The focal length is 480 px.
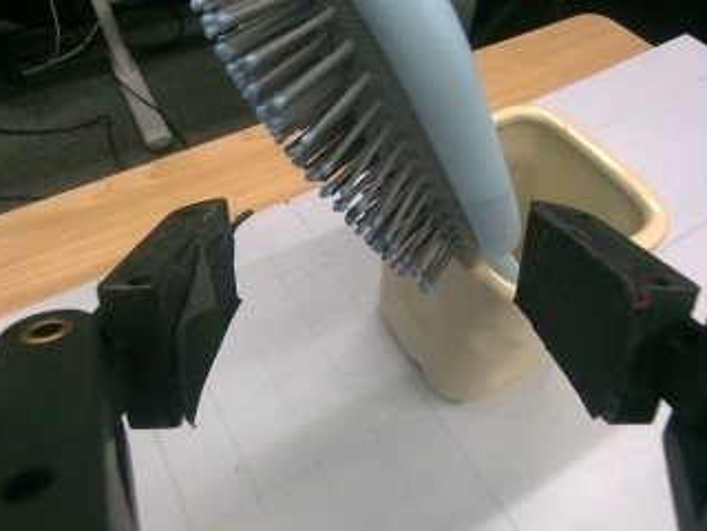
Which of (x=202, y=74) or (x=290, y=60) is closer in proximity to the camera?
(x=290, y=60)

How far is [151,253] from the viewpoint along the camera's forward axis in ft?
0.282

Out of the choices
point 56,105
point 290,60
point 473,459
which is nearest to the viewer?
point 290,60

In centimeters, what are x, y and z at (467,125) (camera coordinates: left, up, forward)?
(-2.2, 2.7, 9.4)

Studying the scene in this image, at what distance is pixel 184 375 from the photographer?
8.4 cm

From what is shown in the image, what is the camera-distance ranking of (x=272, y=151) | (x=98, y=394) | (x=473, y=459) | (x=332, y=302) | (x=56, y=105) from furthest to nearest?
1. (x=56, y=105)
2. (x=272, y=151)
3. (x=332, y=302)
4. (x=473, y=459)
5. (x=98, y=394)

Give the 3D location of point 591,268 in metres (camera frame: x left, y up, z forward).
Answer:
(-0.043, -0.001, 0.086)

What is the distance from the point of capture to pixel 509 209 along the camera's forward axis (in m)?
0.114

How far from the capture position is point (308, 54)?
0.087 metres

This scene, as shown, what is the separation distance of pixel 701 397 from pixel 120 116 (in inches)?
60.05

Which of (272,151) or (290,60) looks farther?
(272,151)

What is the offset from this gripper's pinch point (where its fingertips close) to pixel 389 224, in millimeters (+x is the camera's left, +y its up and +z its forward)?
(-4, 5, 7)

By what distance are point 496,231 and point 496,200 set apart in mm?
16

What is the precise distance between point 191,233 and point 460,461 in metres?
0.183

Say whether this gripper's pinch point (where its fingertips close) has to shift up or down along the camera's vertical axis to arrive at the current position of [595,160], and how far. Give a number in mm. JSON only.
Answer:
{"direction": "up", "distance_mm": 37}

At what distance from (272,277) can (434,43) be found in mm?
212

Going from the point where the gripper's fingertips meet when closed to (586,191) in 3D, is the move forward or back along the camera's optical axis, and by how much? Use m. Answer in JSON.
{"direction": "forward", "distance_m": 0.090}

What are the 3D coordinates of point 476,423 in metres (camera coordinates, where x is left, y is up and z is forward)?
(-0.060, -0.078, 0.235)

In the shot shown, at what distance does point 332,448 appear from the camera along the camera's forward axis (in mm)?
227

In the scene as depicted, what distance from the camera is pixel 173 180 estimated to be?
344mm

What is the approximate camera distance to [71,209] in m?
0.326

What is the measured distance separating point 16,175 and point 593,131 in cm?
135.2

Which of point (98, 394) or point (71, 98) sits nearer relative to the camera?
point (98, 394)

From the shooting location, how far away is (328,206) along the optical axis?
0.309 meters

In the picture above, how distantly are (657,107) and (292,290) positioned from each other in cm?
32.4

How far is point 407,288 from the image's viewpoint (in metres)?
0.206

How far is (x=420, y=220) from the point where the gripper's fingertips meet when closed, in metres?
0.019
